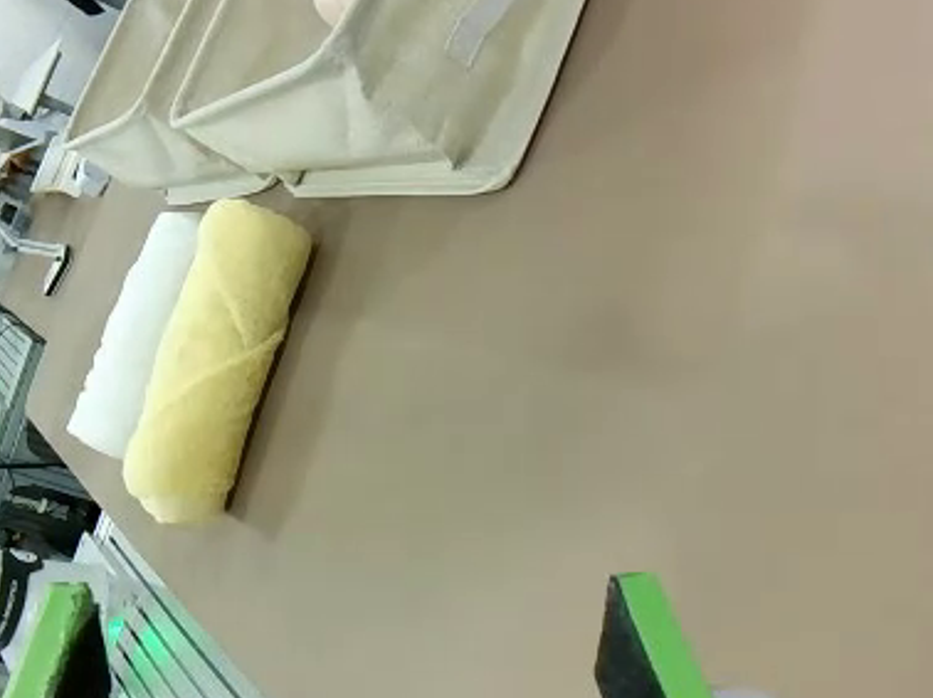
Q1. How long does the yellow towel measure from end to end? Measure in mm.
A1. Probably 221 mm.

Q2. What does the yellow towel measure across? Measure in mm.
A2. Roughly 74 mm.

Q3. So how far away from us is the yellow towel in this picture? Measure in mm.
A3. The camera is 591 mm from the yellow towel.

